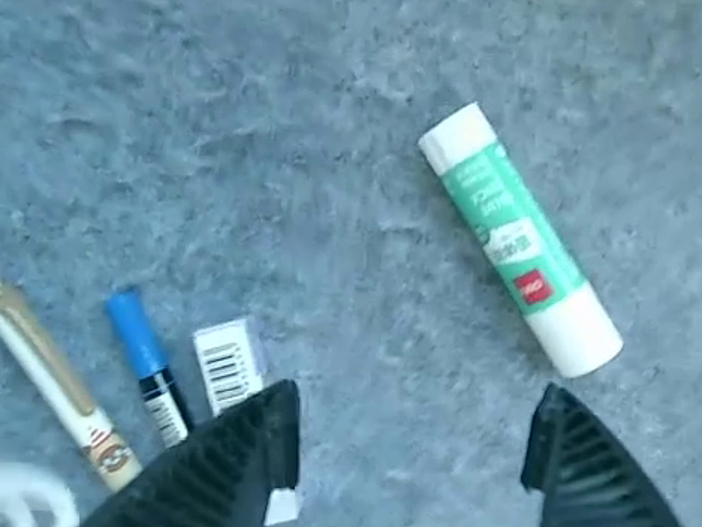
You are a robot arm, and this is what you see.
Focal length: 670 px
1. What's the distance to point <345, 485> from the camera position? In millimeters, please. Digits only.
210
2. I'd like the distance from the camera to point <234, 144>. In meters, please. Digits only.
0.205
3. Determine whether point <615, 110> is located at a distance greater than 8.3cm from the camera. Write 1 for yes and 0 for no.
1
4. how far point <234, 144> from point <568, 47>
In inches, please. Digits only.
4.1
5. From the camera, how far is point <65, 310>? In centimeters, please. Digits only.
20.7
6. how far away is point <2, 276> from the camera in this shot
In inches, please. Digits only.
8.2
